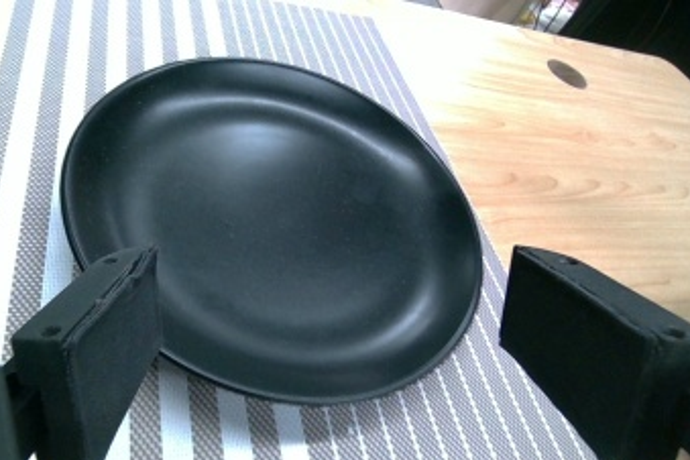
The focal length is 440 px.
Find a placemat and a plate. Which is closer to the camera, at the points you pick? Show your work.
Placemat: at (469, 430), depth ≈ 20.5 cm
Plate: at (241, 165), depth ≈ 25.6 cm
Comparison: 20.5 < 25.6
Answer: placemat
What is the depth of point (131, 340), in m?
0.08
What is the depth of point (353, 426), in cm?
19.0
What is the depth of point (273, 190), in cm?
25.3
